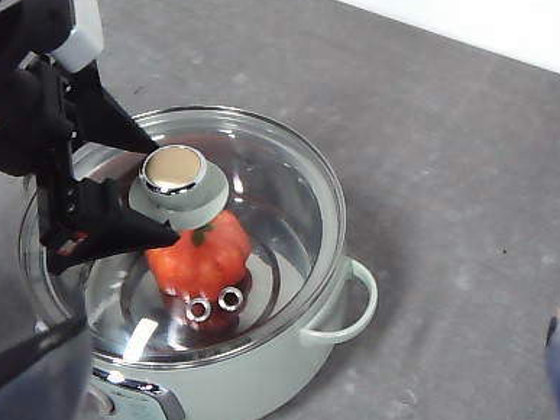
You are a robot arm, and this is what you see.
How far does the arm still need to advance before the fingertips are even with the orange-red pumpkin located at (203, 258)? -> Around 0.344 metres
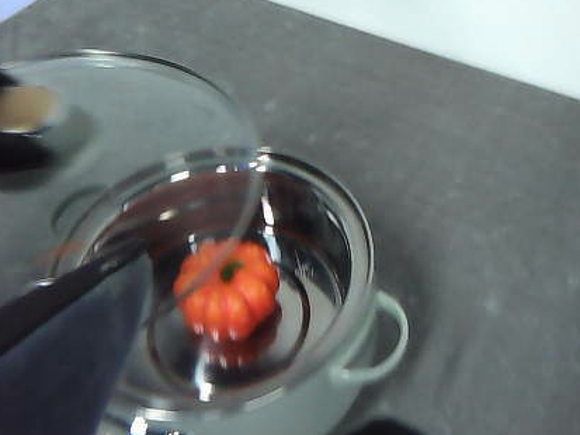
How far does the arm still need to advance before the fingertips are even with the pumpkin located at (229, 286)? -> Around 0.301 metres
